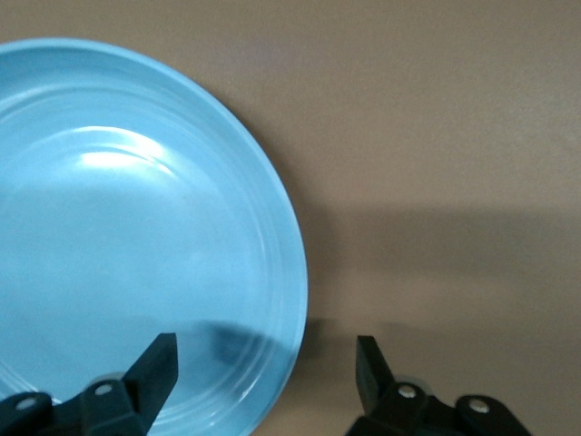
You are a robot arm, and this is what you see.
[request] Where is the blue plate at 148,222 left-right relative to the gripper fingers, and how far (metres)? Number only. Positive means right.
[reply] -0.058
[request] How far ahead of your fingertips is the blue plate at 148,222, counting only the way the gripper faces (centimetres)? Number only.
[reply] 1.0
